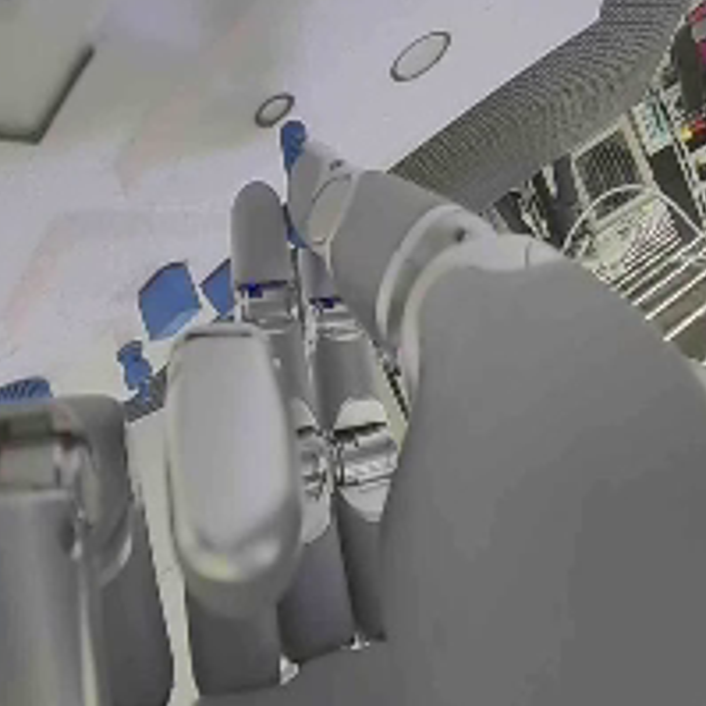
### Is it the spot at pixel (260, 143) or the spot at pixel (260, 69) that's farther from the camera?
the spot at pixel (260, 143)

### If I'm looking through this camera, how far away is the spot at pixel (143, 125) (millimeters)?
roughly 108 mm

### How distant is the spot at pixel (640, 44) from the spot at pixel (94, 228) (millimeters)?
roughly 348 mm

